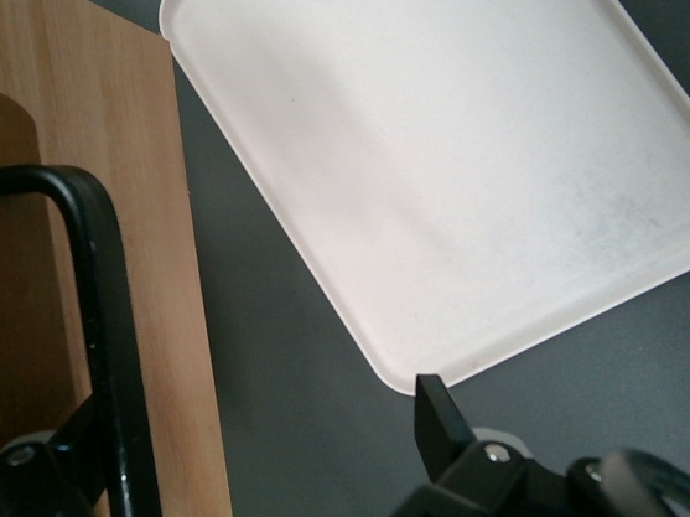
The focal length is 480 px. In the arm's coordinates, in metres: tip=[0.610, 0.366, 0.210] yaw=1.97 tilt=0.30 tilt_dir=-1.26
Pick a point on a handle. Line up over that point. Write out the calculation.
Handle: at (97, 294)
Where the gripper would land: (374, 258)
Gap right in the picture ≈ -0.025 m
Gap up in the picture ≈ 0.040 m (as if seen from straight overhead; perspective puts the point's pixel below the landing spot)
Picture right, in the arm's axes = (cos(yaw), sin(yaw)) = (cos(1.97), sin(1.97)) = (-0.389, 0.921)
Picture up, in the arm's axes = (-sin(yaw), cos(yaw)) = (-0.921, -0.389)
Move = gap right × picture right + gap up × picture up = -0.025 × (-0.389, 0.921) + 0.040 × (-0.921, -0.389) = (-0.027, -0.039) m
New position = tip + move = (0.610, 0.366) + (-0.027, -0.039) = (0.583, 0.327) m
Length of the move = √((-0.027)² + (-0.039)²) = 0.047 m
Lined up before the move (within 0.02 m)? 0.047 ≥ 0.02, so no
